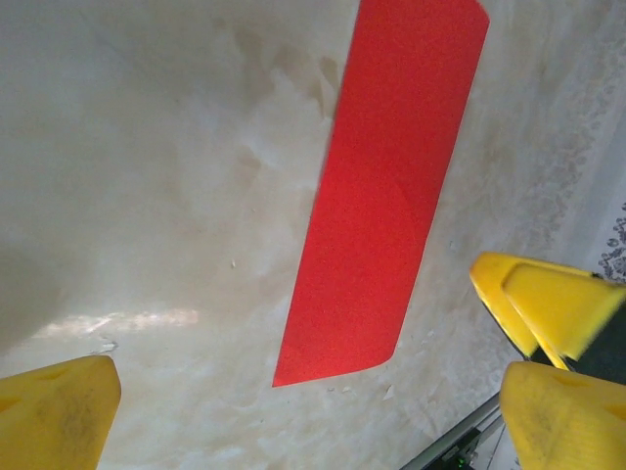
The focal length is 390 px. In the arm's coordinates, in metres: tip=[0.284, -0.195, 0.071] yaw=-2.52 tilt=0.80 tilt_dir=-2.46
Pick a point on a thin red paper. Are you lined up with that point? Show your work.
Thin red paper: at (414, 56)
Where the gripper would land, going straight down: (188, 291)
Offset right in the picture ≈ 0.120 m
Offset up in the picture ≈ 0.075 m
Picture right, in the arm's axes = (cos(yaw), sin(yaw)) = (cos(-2.52), sin(-2.52)) = (-0.813, -0.582)
Picture up, in the arm's axes = (-sin(yaw), cos(yaw)) = (0.582, -0.813)
Move = offset right × picture right + offset up × picture up = 0.120 × (-0.813, -0.582) + 0.075 × (0.582, -0.813) = (-0.054, -0.131) m
Goal = tip + move = (0.284, -0.195) + (-0.054, -0.131) = (0.230, -0.326) m
Distance to move = √((-0.054)² + (-0.131)²) = 0.142 m
Lined up (within 0.02 m)? 0.142 ≥ 0.02, so no
